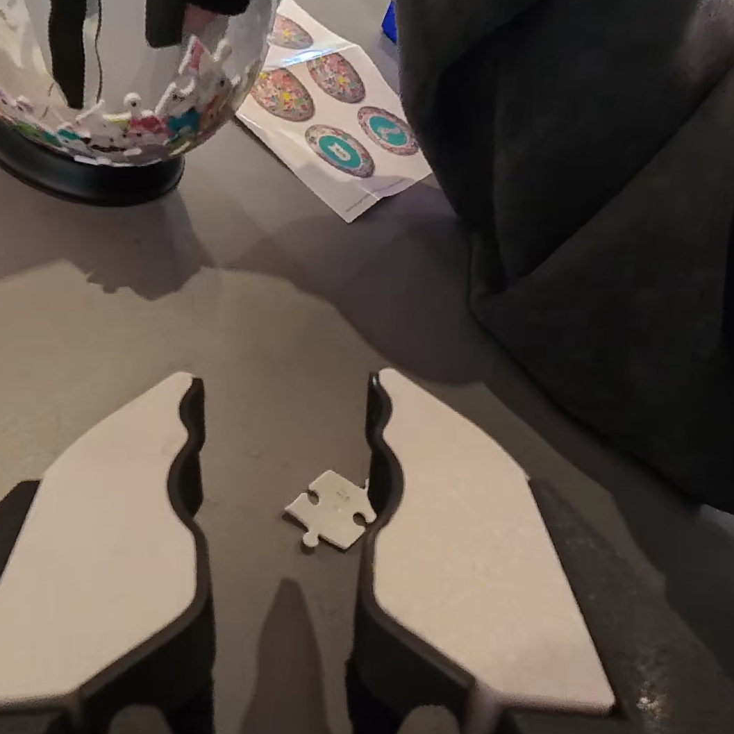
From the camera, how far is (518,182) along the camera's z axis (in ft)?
0.87

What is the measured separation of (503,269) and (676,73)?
10.3 centimetres

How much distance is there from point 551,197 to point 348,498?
0.16 meters

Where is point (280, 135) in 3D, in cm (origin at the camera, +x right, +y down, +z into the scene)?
(-5.2, -12.7, 32.3)

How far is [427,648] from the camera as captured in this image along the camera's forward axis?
2.56 inches

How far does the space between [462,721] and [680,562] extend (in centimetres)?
26.9

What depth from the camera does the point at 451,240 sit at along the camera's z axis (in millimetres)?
349

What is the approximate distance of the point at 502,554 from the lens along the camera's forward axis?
0.08m

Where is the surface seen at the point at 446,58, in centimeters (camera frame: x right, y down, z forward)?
(2.8, -11.9, 24.1)

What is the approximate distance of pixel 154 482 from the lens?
0.09 meters

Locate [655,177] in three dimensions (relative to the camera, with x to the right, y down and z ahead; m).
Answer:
(0.109, -0.071, 0.245)

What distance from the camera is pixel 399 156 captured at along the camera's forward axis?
0.38m

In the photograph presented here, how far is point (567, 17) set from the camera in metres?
0.23

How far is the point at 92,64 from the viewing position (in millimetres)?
241

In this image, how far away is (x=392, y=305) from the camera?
0.950 feet
